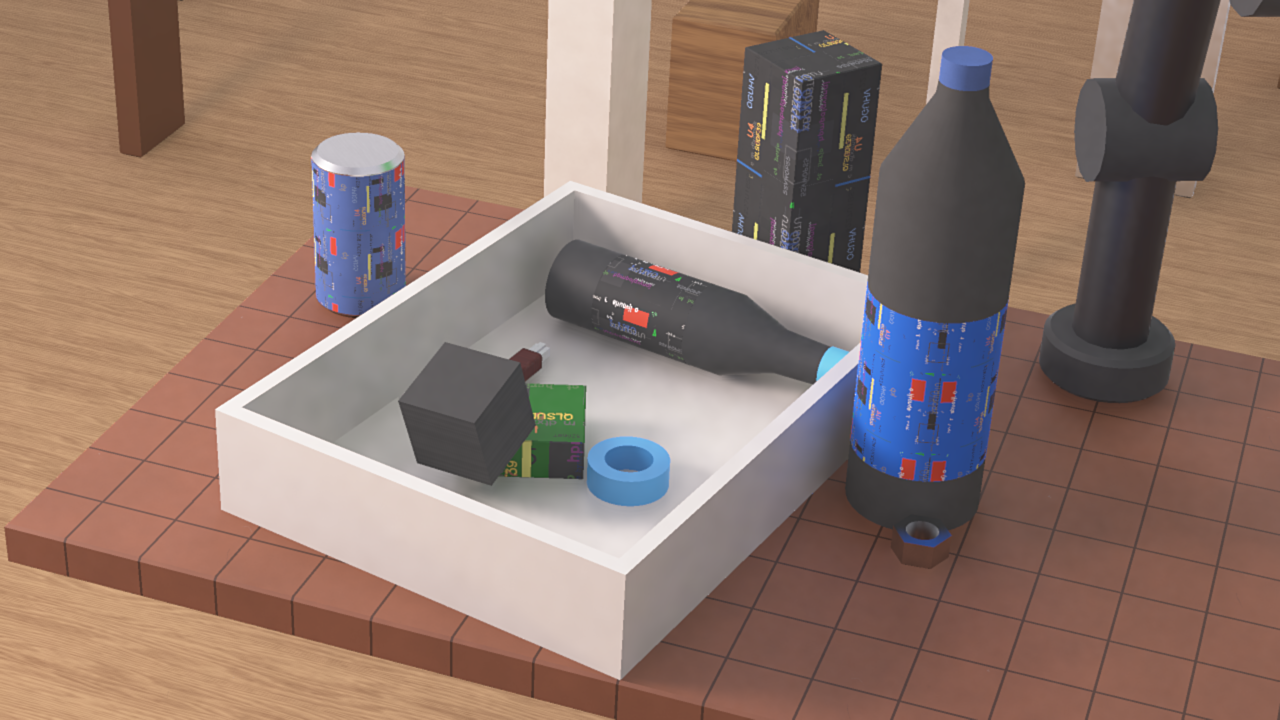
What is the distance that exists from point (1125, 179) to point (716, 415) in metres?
0.320

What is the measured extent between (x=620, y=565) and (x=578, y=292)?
1.236ft

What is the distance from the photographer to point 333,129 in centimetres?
373.7

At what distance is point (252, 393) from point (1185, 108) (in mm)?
639

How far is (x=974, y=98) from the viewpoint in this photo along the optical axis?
1.331 metres

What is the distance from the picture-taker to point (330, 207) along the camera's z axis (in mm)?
1615

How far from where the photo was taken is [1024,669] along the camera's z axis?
1.337 metres

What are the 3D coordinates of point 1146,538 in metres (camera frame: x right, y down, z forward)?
(0.326, 0.115, 1.460)

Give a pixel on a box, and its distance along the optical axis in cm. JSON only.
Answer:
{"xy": [807, 146], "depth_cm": 159.1}

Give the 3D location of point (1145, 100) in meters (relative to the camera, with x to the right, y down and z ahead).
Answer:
(0.334, -0.171, 1.498)

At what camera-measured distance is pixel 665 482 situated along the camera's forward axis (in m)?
1.468

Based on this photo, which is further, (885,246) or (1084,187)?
(1084,187)

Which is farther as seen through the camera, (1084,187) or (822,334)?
(1084,187)

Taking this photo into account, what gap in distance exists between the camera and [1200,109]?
151.2 centimetres

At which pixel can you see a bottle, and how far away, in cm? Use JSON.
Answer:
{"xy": [936, 305], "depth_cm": 136.9}

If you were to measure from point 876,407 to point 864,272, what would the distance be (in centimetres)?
197.9

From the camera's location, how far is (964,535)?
1.454 metres

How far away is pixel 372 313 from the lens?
1515 millimetres

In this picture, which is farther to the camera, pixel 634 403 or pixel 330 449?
pixel 634 403
